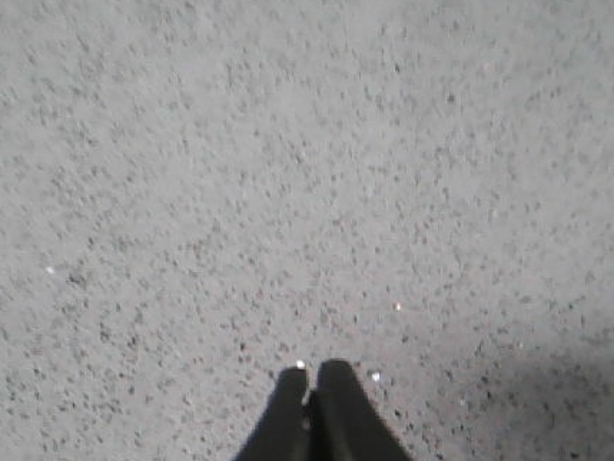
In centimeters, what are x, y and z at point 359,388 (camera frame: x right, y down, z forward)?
(0.8, 2.3, 10.4)

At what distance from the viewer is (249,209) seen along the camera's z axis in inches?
11.22

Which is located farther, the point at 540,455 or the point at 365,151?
the point at 365,151

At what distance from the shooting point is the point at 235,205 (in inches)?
11.27

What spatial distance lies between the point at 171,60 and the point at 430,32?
11.6 centimetres

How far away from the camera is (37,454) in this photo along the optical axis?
10.01 inches

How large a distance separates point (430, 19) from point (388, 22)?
0.018 m

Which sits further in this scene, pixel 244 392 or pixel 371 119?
pixel 371 119

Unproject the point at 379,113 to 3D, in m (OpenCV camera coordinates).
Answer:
(0.031, -0.049, 0.298)

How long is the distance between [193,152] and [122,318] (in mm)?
75

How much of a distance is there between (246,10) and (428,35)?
3.28 inches

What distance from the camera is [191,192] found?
0.290 m

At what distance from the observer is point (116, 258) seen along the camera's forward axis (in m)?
0.281

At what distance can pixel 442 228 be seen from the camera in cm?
27.6

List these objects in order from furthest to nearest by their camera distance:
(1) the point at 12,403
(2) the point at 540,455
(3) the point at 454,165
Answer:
(3) the point at 454,165
(1) the point at 12,403
(2) the point at 540,455

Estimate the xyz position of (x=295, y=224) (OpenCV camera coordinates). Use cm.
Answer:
(-0.5, -0.3, 28.1)

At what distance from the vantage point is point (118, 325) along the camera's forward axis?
27.0 centimetres

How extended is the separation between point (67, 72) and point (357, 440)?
0.274 m

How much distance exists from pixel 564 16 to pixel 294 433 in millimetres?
275

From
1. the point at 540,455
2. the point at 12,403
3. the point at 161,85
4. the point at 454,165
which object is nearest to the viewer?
the point at 540,455

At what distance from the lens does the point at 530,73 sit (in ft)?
0.983

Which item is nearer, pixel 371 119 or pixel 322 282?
pixel 322 282

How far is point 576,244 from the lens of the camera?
26.9cm
